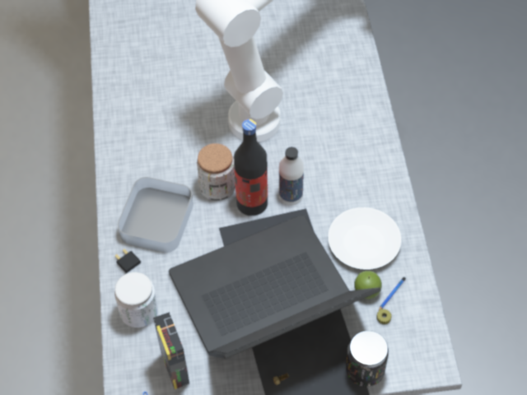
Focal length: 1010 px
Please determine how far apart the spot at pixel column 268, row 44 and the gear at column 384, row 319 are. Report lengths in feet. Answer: 2.9
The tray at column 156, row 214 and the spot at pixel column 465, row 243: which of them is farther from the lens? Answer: spot at pixel column 465, row 243
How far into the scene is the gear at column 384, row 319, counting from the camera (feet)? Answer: 7.3
